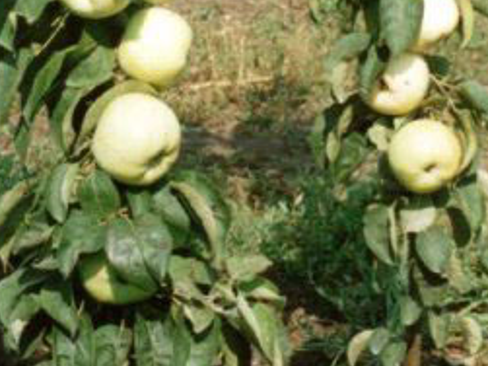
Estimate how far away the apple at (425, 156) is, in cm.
317.0
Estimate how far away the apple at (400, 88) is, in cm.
321.7
